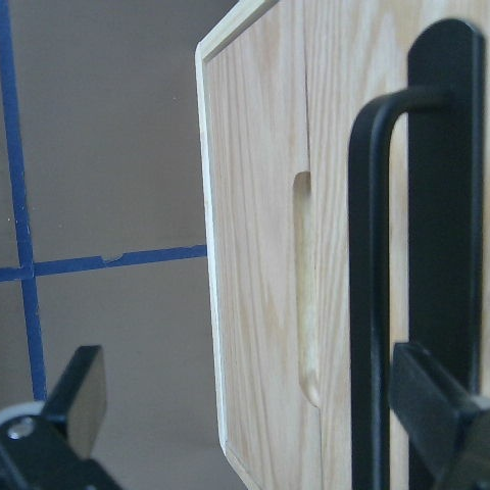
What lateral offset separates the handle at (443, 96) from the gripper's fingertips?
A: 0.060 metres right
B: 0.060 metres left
A
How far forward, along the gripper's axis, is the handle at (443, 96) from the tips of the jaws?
0.008 metres.
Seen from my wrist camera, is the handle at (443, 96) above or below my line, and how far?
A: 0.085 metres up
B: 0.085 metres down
A
